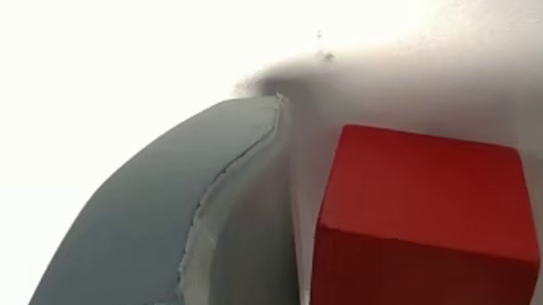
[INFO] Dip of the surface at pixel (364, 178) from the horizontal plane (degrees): 87
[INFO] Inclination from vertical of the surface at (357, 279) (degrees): 85
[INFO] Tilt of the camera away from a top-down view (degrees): 34
